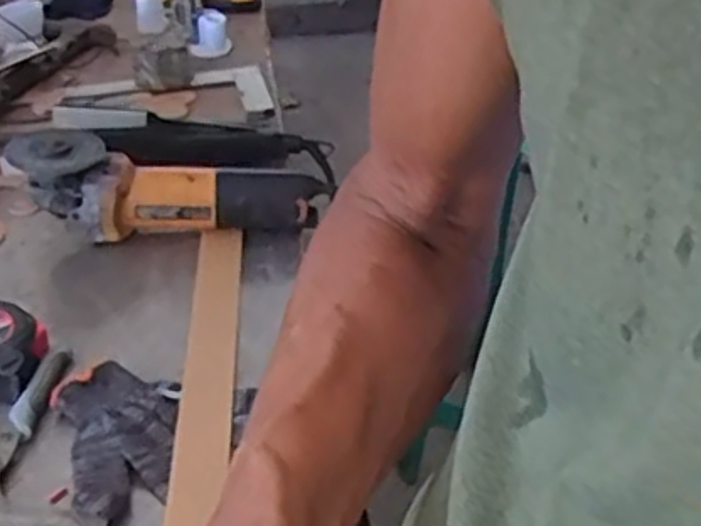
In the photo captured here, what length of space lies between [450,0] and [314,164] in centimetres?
75.0

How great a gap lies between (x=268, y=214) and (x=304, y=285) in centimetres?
52.2

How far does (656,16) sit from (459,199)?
206mm

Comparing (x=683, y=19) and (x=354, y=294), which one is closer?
(x=683, y=19)

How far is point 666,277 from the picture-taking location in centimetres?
22.9

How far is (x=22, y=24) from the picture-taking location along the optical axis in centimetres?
134.8

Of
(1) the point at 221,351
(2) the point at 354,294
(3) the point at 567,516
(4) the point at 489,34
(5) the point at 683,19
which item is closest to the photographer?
(5) the point at 683,19

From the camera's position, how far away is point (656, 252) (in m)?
0.229

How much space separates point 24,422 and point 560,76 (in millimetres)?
549

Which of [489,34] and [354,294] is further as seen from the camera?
[354,294]

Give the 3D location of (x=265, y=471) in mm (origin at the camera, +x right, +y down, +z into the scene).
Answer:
(-28, 67, 311)

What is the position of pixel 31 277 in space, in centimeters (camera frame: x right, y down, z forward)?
(-29.2, 1.3, 87.5)

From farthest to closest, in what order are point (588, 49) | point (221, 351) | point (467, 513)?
point (221, 351) > point (467, 513) > point (588, 49)

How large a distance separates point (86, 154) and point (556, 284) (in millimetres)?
693

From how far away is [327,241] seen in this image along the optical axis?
43.1cm

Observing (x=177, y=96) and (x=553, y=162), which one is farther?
(x=177, y=96)

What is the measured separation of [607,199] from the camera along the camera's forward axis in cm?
24.1

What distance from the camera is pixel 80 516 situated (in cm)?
61.4

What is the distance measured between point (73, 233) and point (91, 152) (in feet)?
0.308

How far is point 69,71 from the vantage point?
1.225 m

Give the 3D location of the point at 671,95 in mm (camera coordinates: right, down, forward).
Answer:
(72, -37, 216)

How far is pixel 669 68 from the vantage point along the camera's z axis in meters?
0.215

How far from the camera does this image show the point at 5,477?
0.654m
